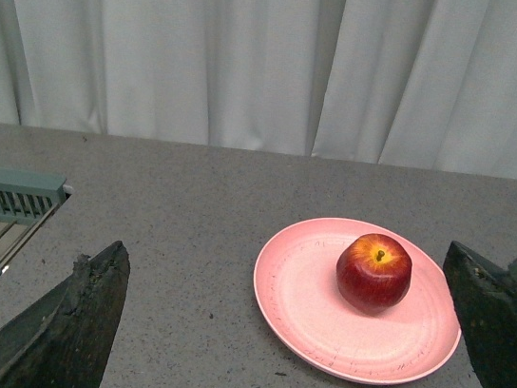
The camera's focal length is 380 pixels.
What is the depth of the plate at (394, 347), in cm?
38.9
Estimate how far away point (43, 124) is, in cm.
76.7
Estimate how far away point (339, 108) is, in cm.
65.6
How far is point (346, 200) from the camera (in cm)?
61.3
